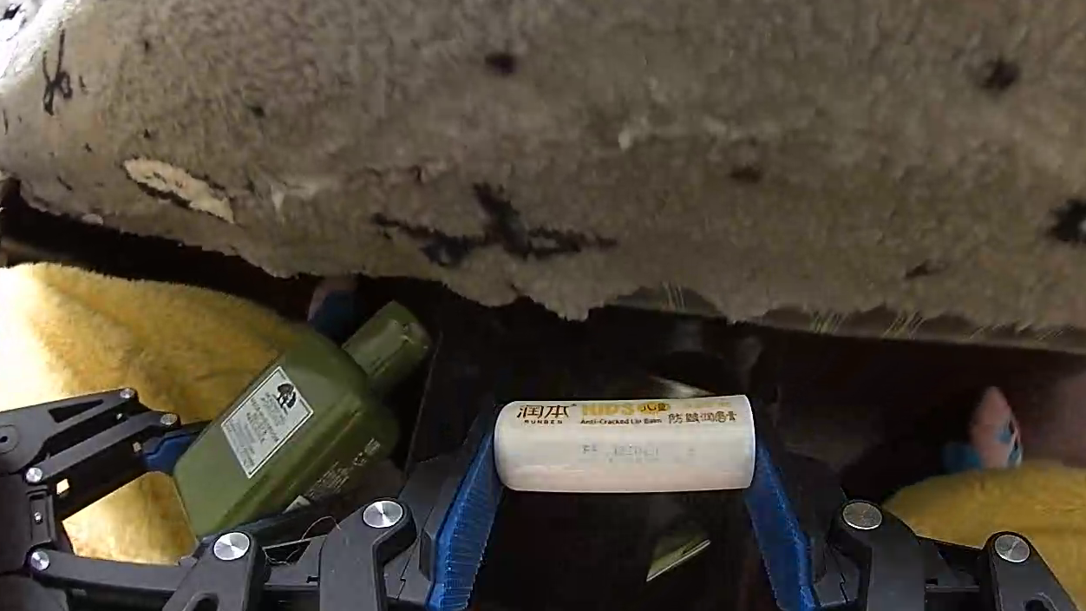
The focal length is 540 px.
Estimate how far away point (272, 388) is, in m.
0.145
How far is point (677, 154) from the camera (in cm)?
12.6
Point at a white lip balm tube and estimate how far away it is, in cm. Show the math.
Position in the image: (669, 442)
Opposite edges: (494, 449), (754, 442)
Size in the image = √((754 - 494)² + (449 - 442)²) = 260 px
Real size ≈ 5.2 cm
Distance = focal length × real size / size in the image = 540 × 5.2 / 260 = 10.8 cm
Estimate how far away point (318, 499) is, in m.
0.136
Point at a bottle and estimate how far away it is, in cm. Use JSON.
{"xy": [307, 426], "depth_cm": 13.5}
